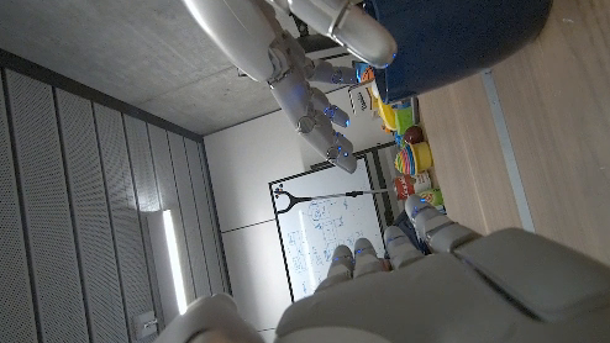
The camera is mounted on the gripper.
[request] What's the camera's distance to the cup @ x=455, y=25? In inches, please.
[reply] Around 7.2 inches.
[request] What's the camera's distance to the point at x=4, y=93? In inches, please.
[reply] Around 49.3 inches.
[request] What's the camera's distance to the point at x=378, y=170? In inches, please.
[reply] Around 78.9 inches.
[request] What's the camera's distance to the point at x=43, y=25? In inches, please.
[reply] Around 48.5 inches.
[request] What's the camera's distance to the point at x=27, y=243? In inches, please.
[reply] Around 45.0 inches.
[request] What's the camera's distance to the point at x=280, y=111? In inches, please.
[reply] Around 97.5 inches.
